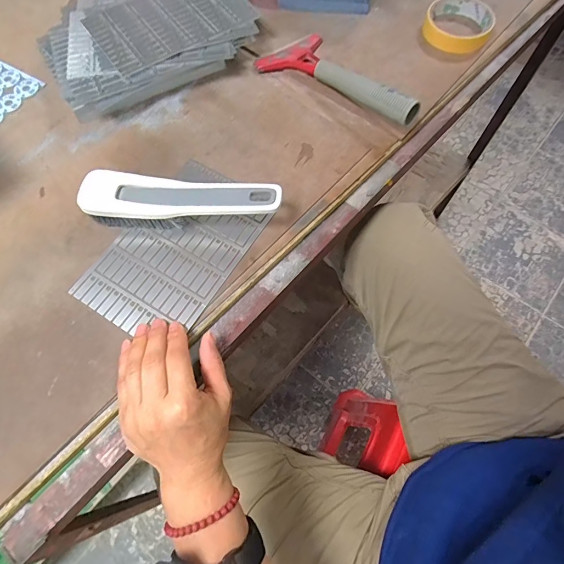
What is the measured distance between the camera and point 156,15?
45.7 centimetres

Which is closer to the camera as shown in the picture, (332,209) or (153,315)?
(153,315)

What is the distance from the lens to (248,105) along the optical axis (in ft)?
1.473

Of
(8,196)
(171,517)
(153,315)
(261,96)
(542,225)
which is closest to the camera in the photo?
(171,517)

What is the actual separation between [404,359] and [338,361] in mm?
633

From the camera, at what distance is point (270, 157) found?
415mm

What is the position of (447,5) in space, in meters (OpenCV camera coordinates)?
(0.229, -0.382, 0.505)

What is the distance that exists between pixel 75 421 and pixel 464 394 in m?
0.399

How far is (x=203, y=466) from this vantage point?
296 mm

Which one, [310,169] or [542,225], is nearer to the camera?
[310,169]

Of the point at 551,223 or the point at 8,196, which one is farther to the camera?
the point at 551,223

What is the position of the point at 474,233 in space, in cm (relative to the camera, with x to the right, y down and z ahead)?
(65.7, -16.6, 125.1)

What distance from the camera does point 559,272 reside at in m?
1.196

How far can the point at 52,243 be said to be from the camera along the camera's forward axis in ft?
1.227

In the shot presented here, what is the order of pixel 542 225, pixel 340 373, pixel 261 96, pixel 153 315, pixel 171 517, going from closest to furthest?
pixel 171 517
pixel 153 315
pixel 261 96
pixel 340 373
pixel 542 225

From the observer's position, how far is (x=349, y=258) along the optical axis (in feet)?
1.570

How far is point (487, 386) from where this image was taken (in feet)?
1.329

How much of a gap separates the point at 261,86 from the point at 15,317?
0.376 meters

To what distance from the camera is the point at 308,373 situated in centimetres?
106.5

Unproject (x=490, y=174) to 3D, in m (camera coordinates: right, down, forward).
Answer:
(0.769, -0.398, 1.353)

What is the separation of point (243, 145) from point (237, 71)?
0.125 meters

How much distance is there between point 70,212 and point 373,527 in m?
0.480

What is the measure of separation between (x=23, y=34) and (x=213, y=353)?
21.12 inches
